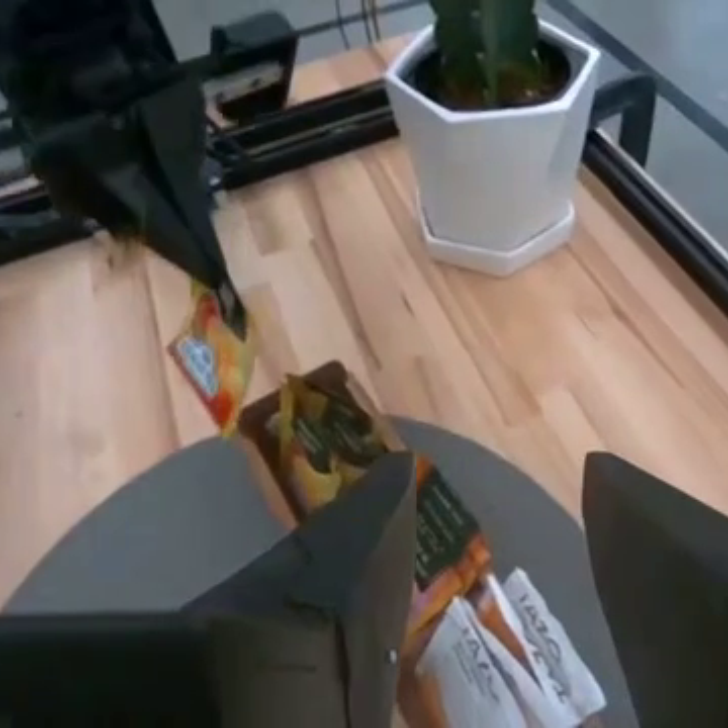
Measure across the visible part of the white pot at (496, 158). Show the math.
Real size ~ 12.6 cm
Opposite edges: (401, 130), (578, 157)
Apparent size = sqrt((578 - 401)**2 + (157 - 130)**2) = 179 px
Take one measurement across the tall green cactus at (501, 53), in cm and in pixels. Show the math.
Real size ~ 6.3 cm
Opposite edges: (439, 53), (536, 53)
Apparent size = 536 - 439 = 97 px
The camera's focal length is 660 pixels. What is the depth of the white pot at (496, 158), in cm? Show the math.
Distance from the camera = focal length * real size / apparent size = 660 * 12.6 / 179 = 46.5 cm
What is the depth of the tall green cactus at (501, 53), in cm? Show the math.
Distance from the camera = focal length * real size / apparent size = 660 * 6.3 / 97 = 42.9 cm
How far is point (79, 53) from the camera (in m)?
0.26
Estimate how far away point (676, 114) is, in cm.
200.9
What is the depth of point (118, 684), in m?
0.04
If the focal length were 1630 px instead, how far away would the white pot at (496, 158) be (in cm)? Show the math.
Distance from the camera = focal length * real size / apparent size = 1630 * 12.6 / 179 = 114.7 cm
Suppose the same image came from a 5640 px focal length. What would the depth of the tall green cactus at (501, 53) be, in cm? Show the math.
Distance from the camera = focal length * real size / apparent size = 5640 * 6.3 / 97 = 366.3 cm
